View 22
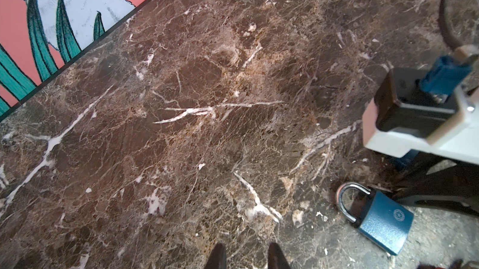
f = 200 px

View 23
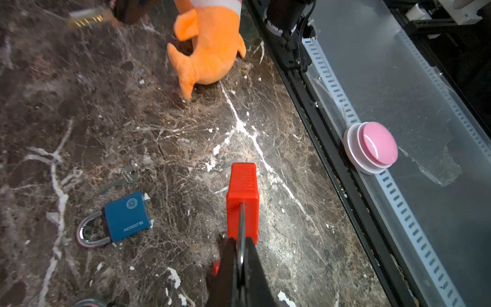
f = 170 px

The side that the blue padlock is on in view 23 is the left.
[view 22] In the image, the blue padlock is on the right.
